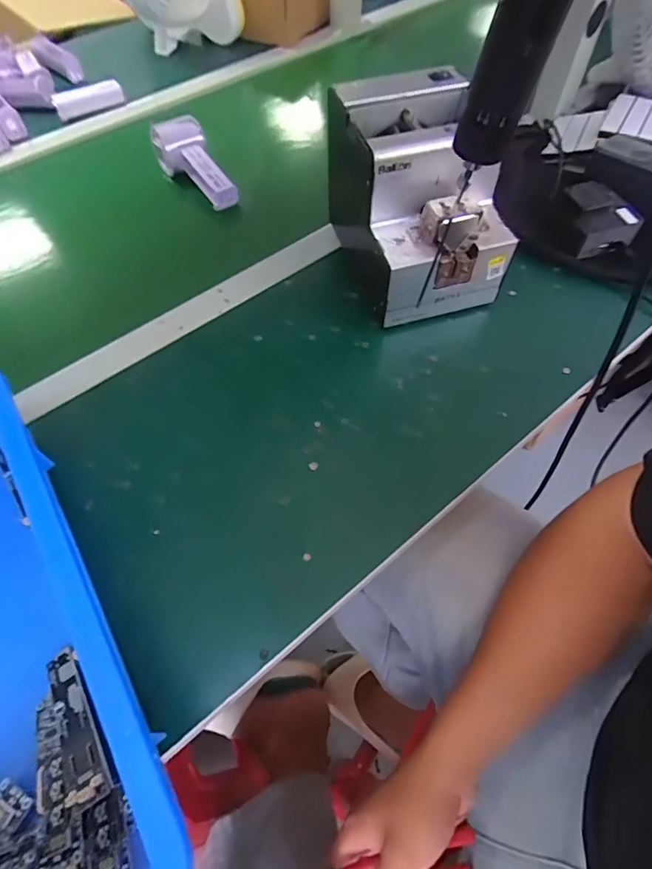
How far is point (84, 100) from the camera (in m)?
0.698
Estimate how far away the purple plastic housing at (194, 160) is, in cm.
59.9
